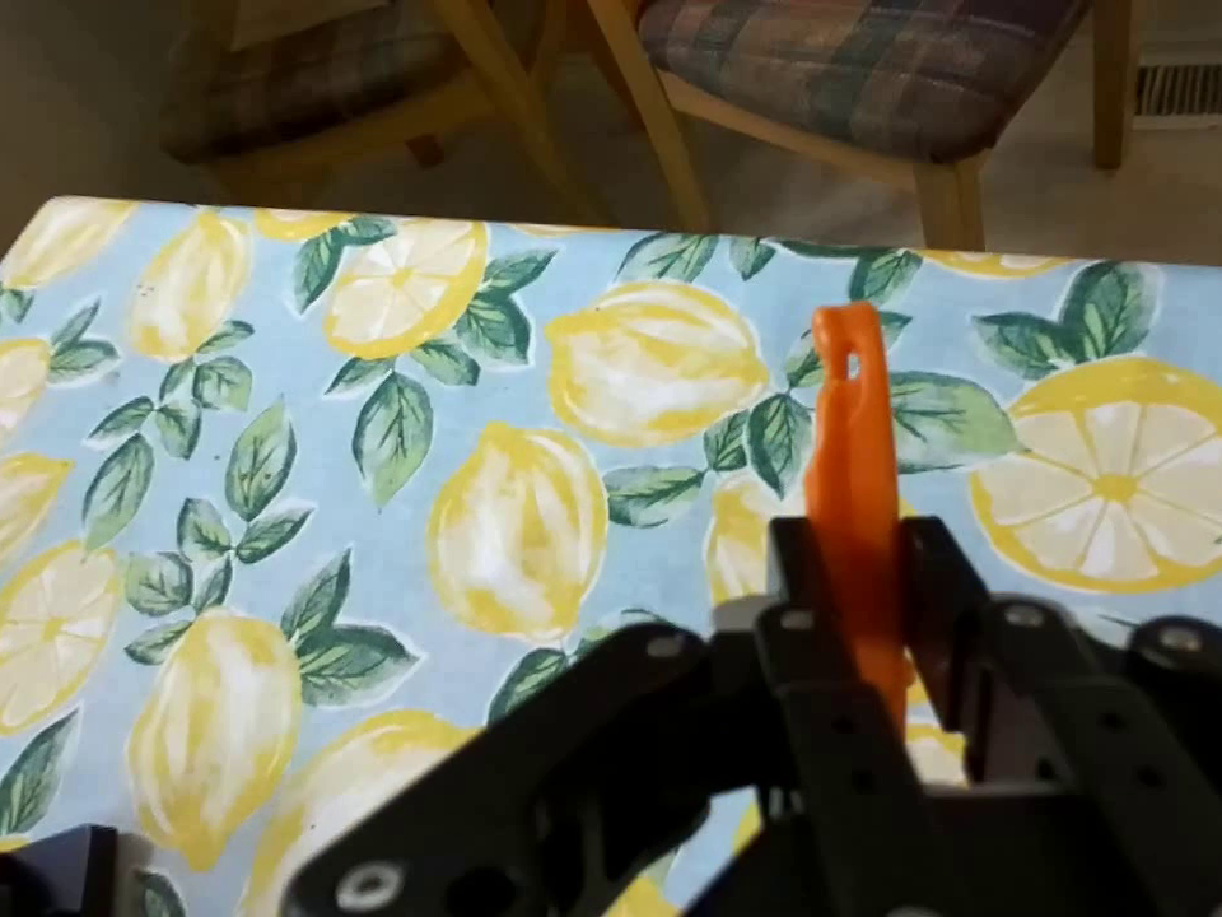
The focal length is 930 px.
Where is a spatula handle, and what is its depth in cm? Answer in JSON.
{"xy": [856, 446], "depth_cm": 16.5}
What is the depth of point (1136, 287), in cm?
29.3
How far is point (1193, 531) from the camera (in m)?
0.254
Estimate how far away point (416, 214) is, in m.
1.606
